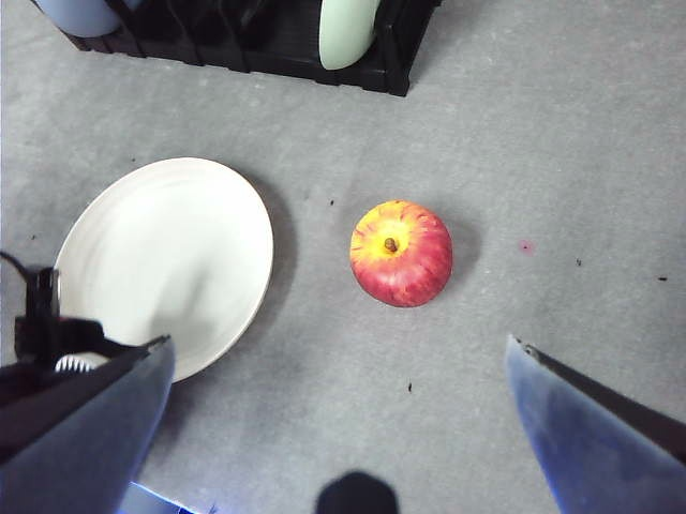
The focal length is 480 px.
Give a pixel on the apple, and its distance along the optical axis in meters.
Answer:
(401,254), 0.313 meters

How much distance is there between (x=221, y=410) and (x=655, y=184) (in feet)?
1.18

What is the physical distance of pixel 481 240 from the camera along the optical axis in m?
0.37

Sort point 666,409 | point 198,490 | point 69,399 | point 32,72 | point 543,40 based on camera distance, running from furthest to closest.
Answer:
1. point 32,72
2. point 543,40
3. point 198,490
4. point 666,409
5. point 69,399

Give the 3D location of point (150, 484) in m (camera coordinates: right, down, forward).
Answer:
(-0.148, 0.169, 0.357)

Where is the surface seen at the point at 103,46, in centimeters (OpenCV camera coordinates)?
(-27.5, -23.2, 53.8)

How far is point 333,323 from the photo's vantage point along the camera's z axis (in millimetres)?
371

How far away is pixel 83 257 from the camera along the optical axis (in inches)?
17.05

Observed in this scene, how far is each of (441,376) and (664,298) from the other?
157 millimetres

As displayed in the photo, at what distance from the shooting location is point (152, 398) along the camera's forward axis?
0.11 m

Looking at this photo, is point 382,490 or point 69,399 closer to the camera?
point 69,399

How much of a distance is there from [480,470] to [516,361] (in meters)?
0.22

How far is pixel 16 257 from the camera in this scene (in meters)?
0.47

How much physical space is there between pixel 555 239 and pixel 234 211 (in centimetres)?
26.1

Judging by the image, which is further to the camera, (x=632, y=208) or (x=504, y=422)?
(x=632, y=208)

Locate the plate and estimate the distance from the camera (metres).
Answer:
(172, 257), 0.428 metres

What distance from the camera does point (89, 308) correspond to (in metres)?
0.43

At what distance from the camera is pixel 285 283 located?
0.39m

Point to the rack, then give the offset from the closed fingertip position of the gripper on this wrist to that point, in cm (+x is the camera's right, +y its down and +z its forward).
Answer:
(257, 43), offset (-9.1, -23.3, 33.9)

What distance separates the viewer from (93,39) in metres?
0.53
